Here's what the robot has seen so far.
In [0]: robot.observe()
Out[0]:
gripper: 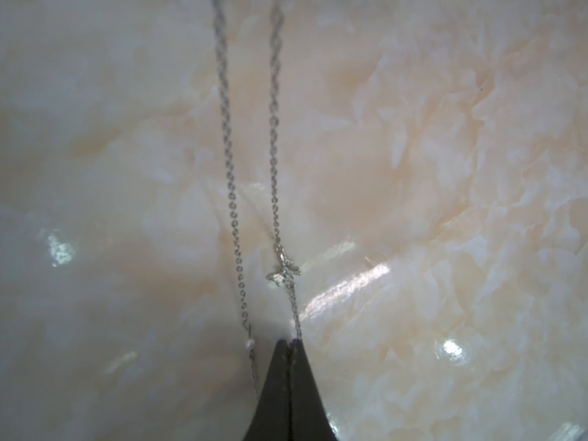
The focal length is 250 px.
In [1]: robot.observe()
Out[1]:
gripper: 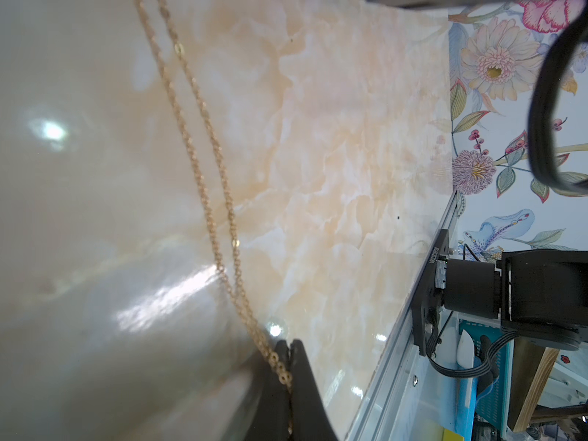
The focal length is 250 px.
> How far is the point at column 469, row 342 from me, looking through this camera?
60.3 centimeters
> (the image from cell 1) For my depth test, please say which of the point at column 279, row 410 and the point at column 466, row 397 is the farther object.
the point at column 466, row 397
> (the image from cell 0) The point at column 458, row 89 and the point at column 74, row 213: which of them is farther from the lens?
the point at column 458, row 89
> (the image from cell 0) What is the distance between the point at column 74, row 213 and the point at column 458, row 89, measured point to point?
17.3 centimeters
